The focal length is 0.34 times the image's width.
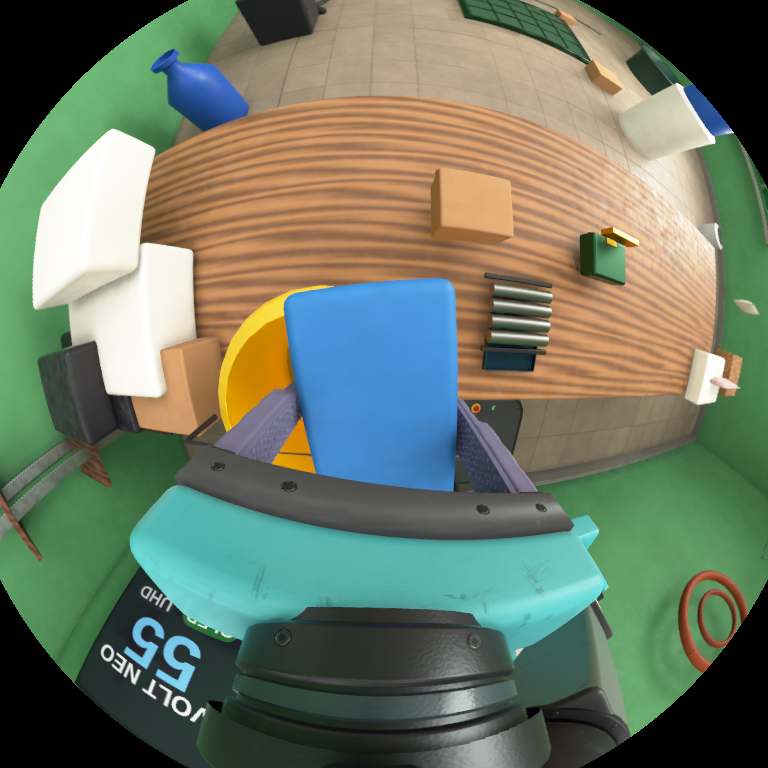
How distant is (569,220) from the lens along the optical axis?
0.539m

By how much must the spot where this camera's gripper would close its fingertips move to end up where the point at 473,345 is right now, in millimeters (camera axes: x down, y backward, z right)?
(-116, -461, 244)

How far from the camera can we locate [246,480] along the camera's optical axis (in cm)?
6.4

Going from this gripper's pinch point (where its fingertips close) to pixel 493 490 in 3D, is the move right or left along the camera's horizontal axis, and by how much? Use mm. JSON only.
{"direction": "right", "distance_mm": 55}

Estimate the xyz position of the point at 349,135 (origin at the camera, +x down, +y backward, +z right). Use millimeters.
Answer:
(-681, -476, -95)

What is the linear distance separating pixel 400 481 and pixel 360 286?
0.127 metres

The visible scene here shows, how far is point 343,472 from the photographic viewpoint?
0.549 feet

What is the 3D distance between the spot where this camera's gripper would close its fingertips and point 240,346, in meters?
0.231

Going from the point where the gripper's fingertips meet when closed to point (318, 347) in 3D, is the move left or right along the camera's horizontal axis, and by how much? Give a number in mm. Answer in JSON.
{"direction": "left", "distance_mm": 34}

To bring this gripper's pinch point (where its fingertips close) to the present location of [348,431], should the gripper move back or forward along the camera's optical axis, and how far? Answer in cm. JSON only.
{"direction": "back", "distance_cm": 5.1}

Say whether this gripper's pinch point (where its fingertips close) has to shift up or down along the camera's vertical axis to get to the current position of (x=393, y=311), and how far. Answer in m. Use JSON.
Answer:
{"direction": "up", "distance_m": 0.051}

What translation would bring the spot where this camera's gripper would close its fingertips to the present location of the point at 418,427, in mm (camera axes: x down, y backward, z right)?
(15, 52, 23)

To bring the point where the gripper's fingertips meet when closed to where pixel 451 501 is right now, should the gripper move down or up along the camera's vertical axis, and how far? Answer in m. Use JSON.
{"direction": "down", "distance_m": 0.024}

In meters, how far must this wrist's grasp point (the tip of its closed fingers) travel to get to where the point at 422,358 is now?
0.074

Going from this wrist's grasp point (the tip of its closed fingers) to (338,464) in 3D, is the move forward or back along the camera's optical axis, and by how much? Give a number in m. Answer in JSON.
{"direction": "back", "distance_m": 0.043}

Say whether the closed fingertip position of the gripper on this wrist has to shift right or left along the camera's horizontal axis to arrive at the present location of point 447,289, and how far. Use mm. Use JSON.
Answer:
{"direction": "right", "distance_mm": 37}

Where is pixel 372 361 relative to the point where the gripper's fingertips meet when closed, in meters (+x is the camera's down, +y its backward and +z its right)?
(-0.024, 0.064, -0.004)

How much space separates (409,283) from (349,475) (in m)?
0.127

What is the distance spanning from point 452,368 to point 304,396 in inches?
3.49

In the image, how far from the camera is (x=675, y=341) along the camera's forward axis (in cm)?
64.2
